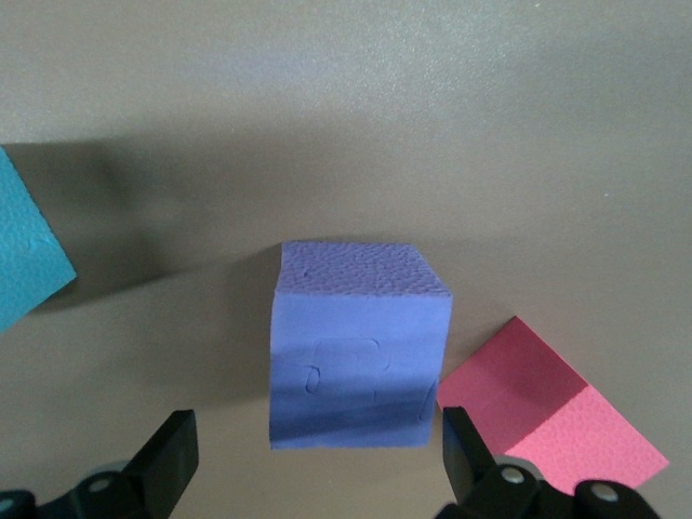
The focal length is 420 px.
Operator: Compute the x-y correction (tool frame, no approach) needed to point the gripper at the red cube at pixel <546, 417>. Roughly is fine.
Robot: 3 inches to the right, then 0 inches down.
